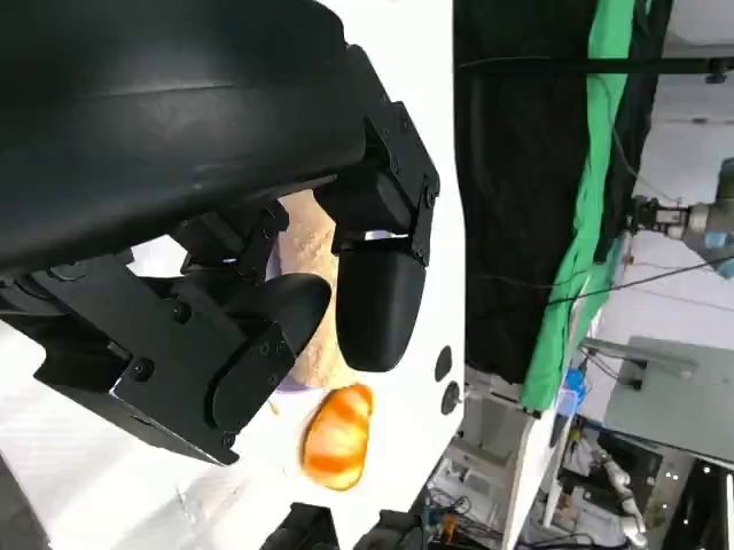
how far is the spot at pixel (465, 163) from the towel located at (310, 241) in real life
Answer: 2.3 ft
How far does the towel located at (310, 241) lie from the point of view of this shot?
Answer: 1.0 ft
What depth would a depth sensor at the camera report for the spot at pixel (611, 503)?
Answer: 5.8 ft
Check whether the distance from the camera to the spot at pixel (707, 277) exceeds 3.1 ft. Return a boolean.
Answer: True
What distance is the spot at pixel (679, 257) from the camera at?
Answer: 5.5 ft
